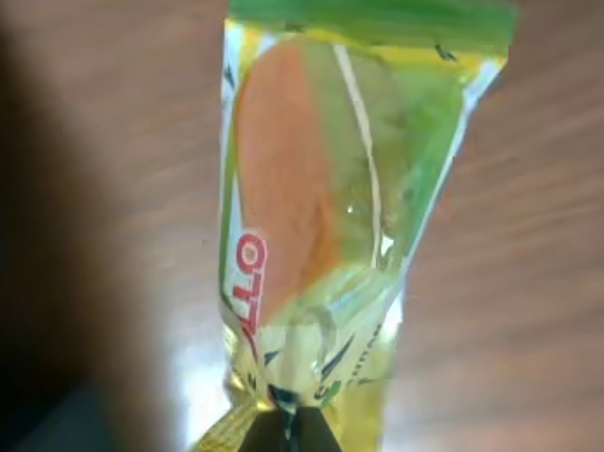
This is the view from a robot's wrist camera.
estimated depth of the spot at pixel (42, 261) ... 21.3 cm
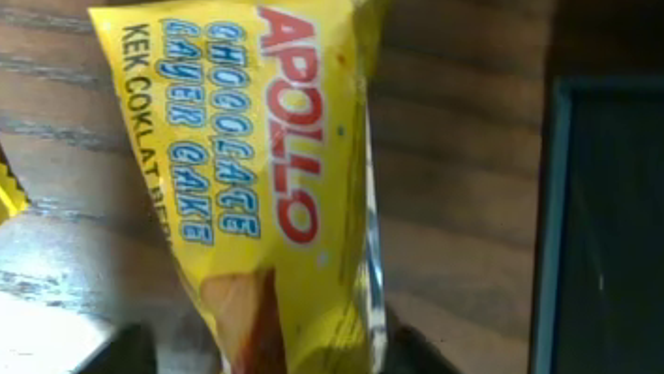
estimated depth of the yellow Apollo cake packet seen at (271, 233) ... 9.1 cm
